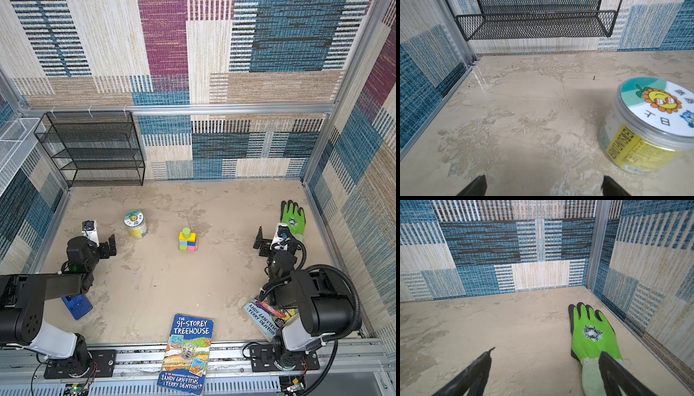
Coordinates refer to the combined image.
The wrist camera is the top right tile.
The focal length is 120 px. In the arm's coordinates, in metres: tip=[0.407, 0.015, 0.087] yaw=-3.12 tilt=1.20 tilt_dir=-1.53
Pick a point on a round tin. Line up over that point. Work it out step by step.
Round tin: at (659, 124)
Spot straight below the gripper: (546, 190)
Offset right in the image ~ 0.103 m
Offset up in the image ~ 0.031 m
Image right, in the arm's axes = (cos(yaw), sin(yaw)) = (cos(-3.12), sin(-3.12)) = (-1.000, -0.022)
Image up, in the arm's axes = (-sin(yaw), cos(yaw)) = (0.022, -1.000)
Move = offset right * image right + offset up * image up = 0.103 * (-1.000, -0.022) + 0.031 * (0.022, -1.000) = (-0.102, -0.033) m
Goal = tip + move = (0.407, 0.015) + (-0.102, -0.033) = (0.305, -0.018) m
Length of the move = sqrt((-0.102)**2 + (-0.033)**2) = 0.107 m
Already lined up (within 0.02 m)? 0.107 >= 0.02, so no
